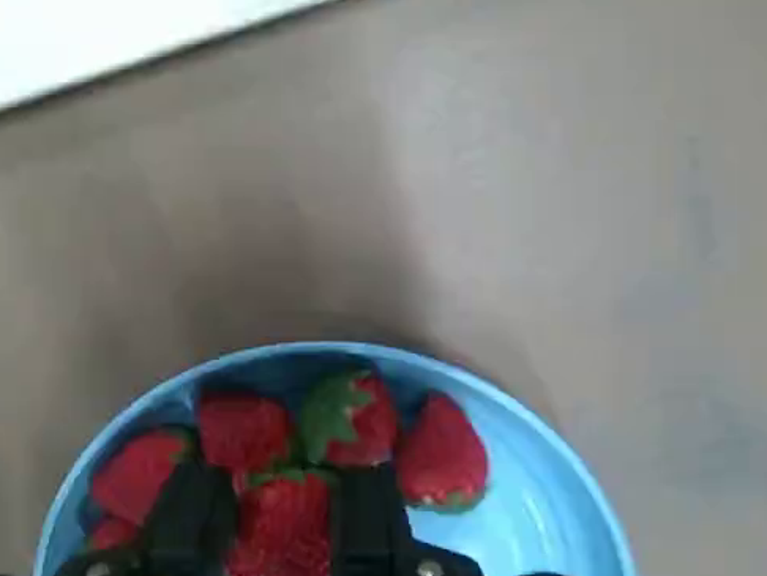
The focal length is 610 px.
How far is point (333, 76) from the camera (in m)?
0.19
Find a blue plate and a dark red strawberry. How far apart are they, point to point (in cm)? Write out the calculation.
Blue plate: at (543, 518), depth ≈ 20.6 cm
Dark red strawberry: at (125, 486), depth ≈ 18.9 cm
Gap in the image plane ≈ 13.7 cm
Depth gap = 20.6 − 18.9 = 1.7 cm
Total distance = √(gap in the image plane² + depth gap²) = √(13.7² + 1.7²) = 13.8 cm
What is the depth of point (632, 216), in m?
0.20
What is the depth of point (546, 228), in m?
0.20
